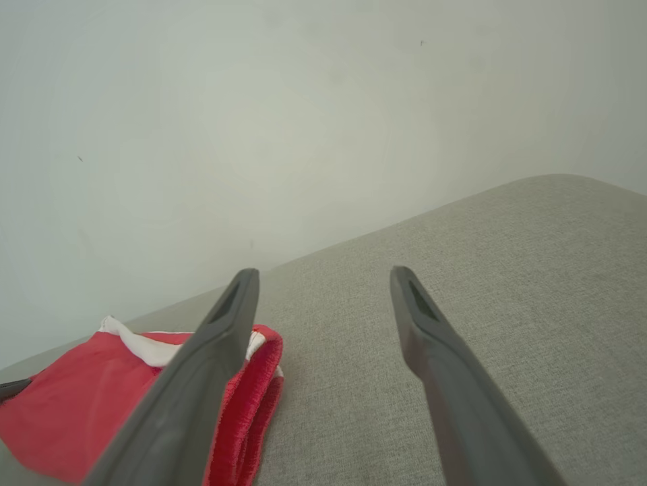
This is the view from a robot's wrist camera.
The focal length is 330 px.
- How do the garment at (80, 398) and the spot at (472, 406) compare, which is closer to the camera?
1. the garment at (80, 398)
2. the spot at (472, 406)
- 2
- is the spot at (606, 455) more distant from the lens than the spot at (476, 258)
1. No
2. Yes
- 1
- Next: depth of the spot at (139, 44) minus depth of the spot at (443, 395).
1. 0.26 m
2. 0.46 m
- 2
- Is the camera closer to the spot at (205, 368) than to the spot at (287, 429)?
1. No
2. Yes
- 2
